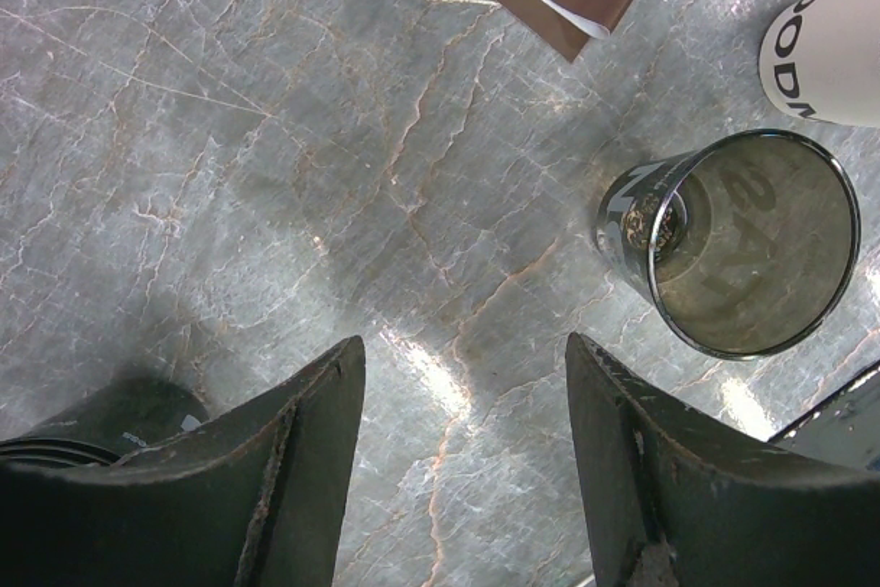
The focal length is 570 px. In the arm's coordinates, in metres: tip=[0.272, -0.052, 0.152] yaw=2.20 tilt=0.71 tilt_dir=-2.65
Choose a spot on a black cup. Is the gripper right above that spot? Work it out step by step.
Black cup: pixel (737, 234)
Going straight down, the gripper lands at: (435, 264)
Gap right in the image ≈ 0.147 m
Gap up in the image ≈ 0.015 m
Image right, in the arm's axes = (cos(yaw), sin(yaw)) = (cos(2.20), sin(2.20)) = (-0.589, 0.808)
Image up, in the arm's axes = (-sin(yaw), cos(yaw)) = (-0.808, -0.589)
Move = gap right * image right + gap up * image up = 0.147 * (-0.589, 0.808) + 0.015 * (-0.808, -0.589) = (-0.099, 0.110) m
Target = tip + move = (0.272, -0.052) + (-0.099, 0.110) = (0.173, 0.058) m
Length of the move = sqrt((-0.099)^2 + 0.110^2) = 0.148 m
Lined up (within 0.02 m)? 0.148 >= 0.02, so no
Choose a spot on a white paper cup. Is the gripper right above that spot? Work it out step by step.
White paper cup: pixel (843, 54)
Going straight down, the gripper lands at: (435, 264)
Gap right in the image ≈ 0.170 m
Gap up in the image ≈ 0.095 m
Image right, in the arm's axes = (cos(yaw), sin(yaw)) = (cos(2.20), sin(2.20)) = (-0.589, 0.808)
Image up, in the arm's axes = (-sin(yaw), cos(yaw)) = (-0.808, -0.589)
Move = gap right * image right + gap up * image up = 0.170 * (-0.589, 0.808) + 0.095 * (-0.808, -0.589) = (-0.177, 0.081) m
Target = tip + move = (0.272, -0.052) + (-0.177, 0.081) = (0.095, 0.029) m
Length of the move = sqrt((-0.177)^2 + 0.081^2) = 0.195 m
Lined up (within 0.02 m)? 0.195 >= 0.02, so no
